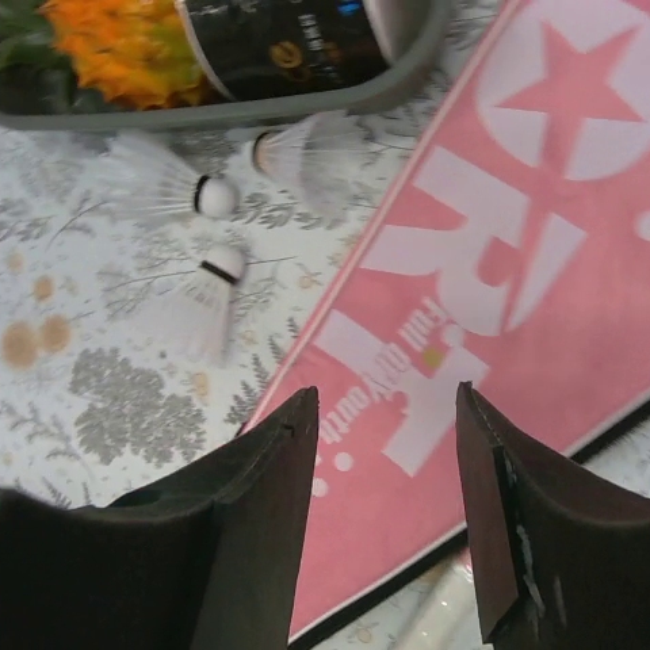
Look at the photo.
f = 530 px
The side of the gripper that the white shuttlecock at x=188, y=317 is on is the left.
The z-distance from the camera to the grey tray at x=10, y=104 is 36.7 centimeters.
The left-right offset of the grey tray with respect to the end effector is 26.6 centimeters left.
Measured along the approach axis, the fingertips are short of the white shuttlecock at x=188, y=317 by 17.2 centimeters.
